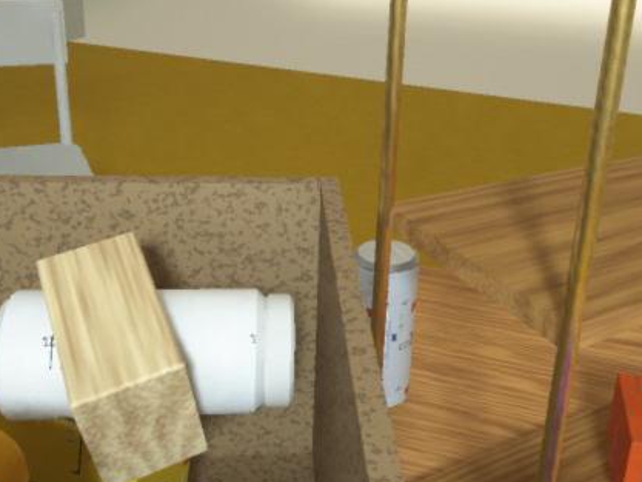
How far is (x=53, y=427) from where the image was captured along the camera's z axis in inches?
18.40

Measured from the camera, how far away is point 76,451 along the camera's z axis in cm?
46.7

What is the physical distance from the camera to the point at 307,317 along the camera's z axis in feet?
1.914

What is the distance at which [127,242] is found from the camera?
45.8 centimetres

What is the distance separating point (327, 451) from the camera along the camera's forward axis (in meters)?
0.483

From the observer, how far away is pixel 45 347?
42.6cm

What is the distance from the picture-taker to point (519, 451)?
61.6 cm

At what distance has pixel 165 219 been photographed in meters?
0.545
